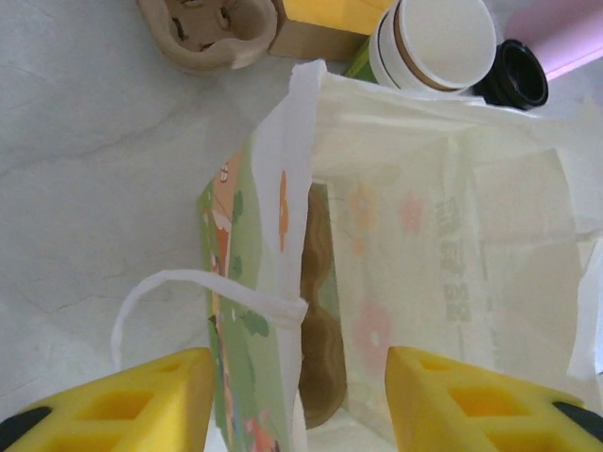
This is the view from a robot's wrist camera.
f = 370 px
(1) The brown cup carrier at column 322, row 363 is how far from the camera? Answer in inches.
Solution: The depth is 12.9 inches.
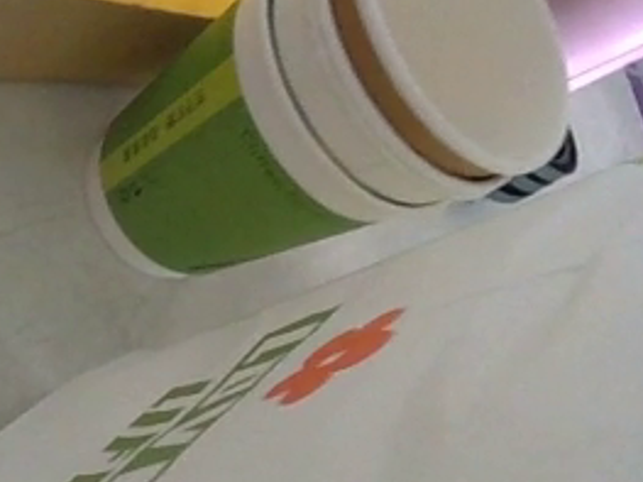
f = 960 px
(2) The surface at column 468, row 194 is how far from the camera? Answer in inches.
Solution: The depth is 10.3 inches.
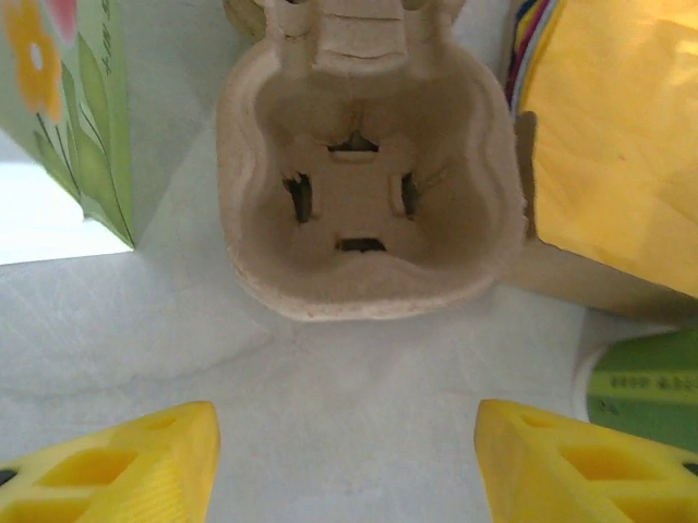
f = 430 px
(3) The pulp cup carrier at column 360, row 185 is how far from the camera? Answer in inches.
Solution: The depth is 7.6 inches.
